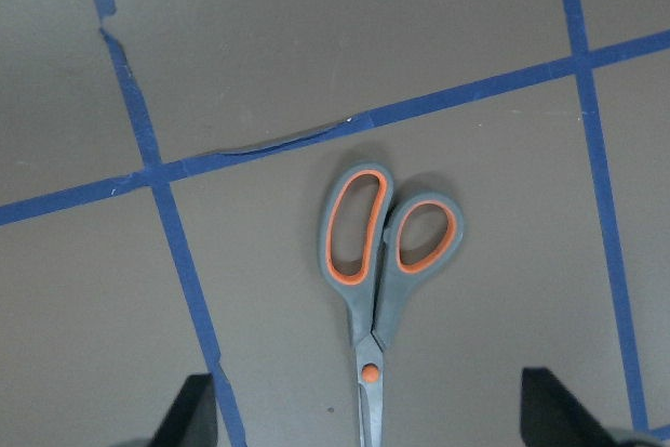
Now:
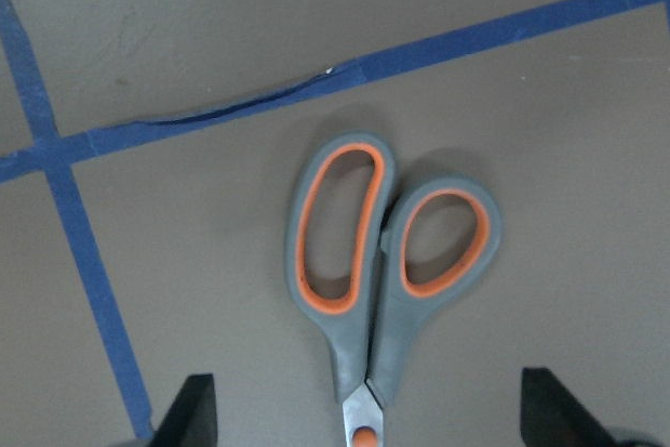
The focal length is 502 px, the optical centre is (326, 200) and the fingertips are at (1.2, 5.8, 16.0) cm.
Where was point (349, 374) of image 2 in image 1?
[360, 326]
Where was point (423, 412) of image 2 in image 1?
[410, 354]
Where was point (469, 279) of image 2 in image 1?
[442, 261]
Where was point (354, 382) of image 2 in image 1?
[364, 332]
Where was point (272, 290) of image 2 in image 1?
[308, 269]
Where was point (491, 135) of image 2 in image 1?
[458, 163]
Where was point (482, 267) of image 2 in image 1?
[451, 253]
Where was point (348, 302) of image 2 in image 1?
[360, 277]
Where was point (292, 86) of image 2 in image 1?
[324, 129]
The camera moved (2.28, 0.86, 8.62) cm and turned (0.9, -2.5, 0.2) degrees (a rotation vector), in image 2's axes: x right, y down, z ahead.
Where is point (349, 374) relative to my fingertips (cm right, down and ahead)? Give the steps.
Match in image 1: (360, 326)
Lens distortion: small
Corrected for the turn = (360, 326) rotated by (-0.9, 2.5, -0.2) degrees = (383, 335)
Shift in y = 335 - 374 = -39 px
Pixels from centre = 335 - 200 = 135 px
Depth = (focal length * move down - pixels from centre * move ahead) / shift = (502 * 0.86 - 135 * 8.62) / (-39) = (431.72 - 1163.7) / (-39) = -731.98 / (-39) = 18.8 cm
Right of the camera = (x - centre x) * depth / focal length = (349 - 326) * 18.8 / 502 = 0.9 cm
Down from the camera = (y - centre y) * depth / focal length = (374 - 200) * 18.8 / 502 = 6.5 cm
From the fingertips = (right, down, depth) - fingertips = (0.9, 6.5, 18.8) - (1.2, 5.8, 16.0) = (-0.3, 0.7, 2.8) cm
Between the fingers? no
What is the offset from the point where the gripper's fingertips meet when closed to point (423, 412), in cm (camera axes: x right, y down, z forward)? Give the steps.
Match in image 1: (410, 354)
Lens distortion: small
Corrected for the turn = (410, 354) rotated by (-0.9, 2.5, -0.2) degrees = (434, 364)
Shift in y = 364 - 412 = -48 px
Pixels from centre = 364 - 200 = 164 px
Depth = (focal length * move down - pixels from centre * move ahead) / shift = (502 * 0.86 - 164 * 8.62) / (-48) = (431.72 - 1413.68) / (-48) = -981.96 / (-48) = 20.5 cm
Right of the camera = (x - centre x) * depth / focal length = (423 - 326) * 20.5 / 502 = 4.0 cm
Down from the camera = (y - centre y) * depth / focal length = (412 - 200) * 20.5 / 502 = 8.7 cm
From the fingertips = (right, down, depth) - fingertips = (4.0, 8.7, 20.5) - (1.2, 5.8, 16.0) = (2.8, 2.9, 4.5) cm
Between the fingers? no
